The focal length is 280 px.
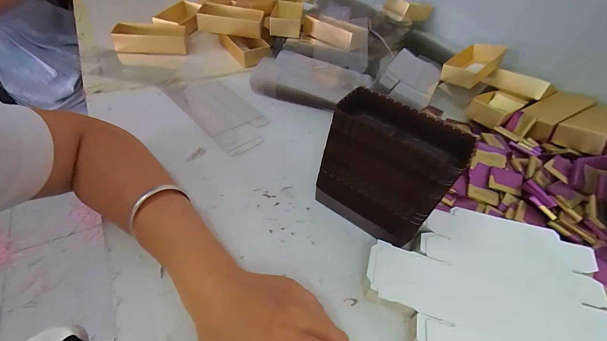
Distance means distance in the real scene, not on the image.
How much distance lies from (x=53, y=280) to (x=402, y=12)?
1.234m

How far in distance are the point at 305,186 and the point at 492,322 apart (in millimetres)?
217

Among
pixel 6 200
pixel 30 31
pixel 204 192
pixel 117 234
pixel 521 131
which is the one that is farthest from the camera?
pixel 30 31

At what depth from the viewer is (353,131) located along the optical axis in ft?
0.780

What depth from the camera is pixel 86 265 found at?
94.8cm

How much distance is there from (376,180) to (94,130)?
276 millimetres

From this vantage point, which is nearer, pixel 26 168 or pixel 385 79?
pixel 26 168

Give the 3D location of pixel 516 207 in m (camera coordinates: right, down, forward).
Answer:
(0.252, 0.044, 0.329)

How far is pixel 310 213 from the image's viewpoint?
1.045 ft

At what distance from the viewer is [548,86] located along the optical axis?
45.8 centimetres

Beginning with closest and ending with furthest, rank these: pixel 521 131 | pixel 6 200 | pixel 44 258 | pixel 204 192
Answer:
pixel 6 200
pixel 204 192
pixel 521 131
pixel 44 258

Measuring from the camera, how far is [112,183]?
0.246 meters

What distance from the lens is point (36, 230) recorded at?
989 millimetres

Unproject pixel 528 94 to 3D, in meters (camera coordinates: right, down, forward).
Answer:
(0.380, -0.129, 0.469)

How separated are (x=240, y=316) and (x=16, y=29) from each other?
957mm

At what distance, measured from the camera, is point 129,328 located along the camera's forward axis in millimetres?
221

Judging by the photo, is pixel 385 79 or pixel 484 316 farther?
pixel 385 79

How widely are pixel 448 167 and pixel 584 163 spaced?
30.3 centimetres

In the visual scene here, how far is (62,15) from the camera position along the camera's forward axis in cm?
86.3

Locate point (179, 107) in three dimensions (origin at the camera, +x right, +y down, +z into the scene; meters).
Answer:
(-0.182, -0.092, 0.407)

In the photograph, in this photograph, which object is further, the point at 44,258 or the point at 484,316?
the point at 44,258

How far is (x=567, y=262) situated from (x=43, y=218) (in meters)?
1.420

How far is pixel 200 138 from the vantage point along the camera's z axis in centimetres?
37.3
